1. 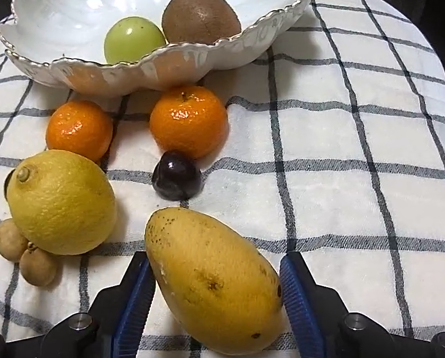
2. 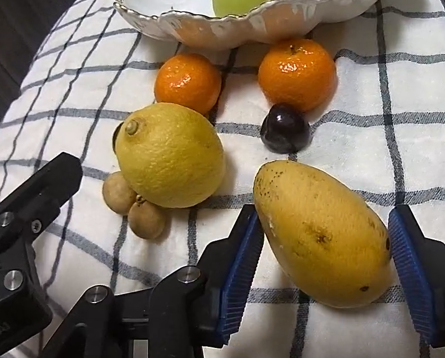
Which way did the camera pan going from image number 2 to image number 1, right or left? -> right
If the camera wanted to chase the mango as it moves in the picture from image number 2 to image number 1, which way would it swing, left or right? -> left
